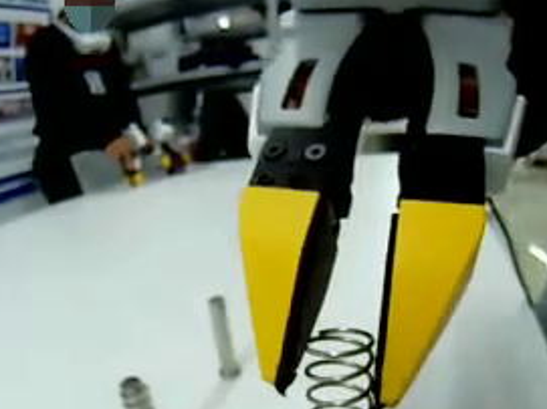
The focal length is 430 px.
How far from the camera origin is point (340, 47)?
0.135 meters

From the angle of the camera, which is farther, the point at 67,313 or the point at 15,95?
the point at 15,95

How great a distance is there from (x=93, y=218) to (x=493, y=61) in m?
0.926

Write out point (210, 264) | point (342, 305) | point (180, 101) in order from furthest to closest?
point (180, 101) > point (210, 264) > point (342, 305)

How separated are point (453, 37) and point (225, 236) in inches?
21.29

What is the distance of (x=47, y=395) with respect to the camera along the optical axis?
0.265 metres

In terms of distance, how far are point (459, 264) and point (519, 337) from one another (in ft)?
0.851

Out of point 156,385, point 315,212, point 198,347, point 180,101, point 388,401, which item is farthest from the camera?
point 180,101

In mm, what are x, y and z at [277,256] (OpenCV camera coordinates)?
(1, 12, 96)

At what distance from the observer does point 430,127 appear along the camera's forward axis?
4.13 inches

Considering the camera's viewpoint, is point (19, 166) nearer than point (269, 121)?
No

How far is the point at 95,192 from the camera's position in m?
1.348

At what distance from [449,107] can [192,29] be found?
4.175 metres

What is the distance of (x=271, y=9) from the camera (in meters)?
2.210

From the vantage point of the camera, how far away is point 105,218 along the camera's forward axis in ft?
2.942

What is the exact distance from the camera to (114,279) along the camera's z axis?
1.653 ft

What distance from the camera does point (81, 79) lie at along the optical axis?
135.8 cm

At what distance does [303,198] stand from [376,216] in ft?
1.937

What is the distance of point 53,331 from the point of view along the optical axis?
1.218ft

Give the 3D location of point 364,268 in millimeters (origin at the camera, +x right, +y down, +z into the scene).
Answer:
(99, 70, 454)

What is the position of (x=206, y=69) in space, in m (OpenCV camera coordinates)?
(-0.400, -0.792, 2.400)

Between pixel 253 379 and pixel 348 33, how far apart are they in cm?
22.7

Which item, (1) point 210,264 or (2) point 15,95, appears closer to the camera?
(1) point 210,264
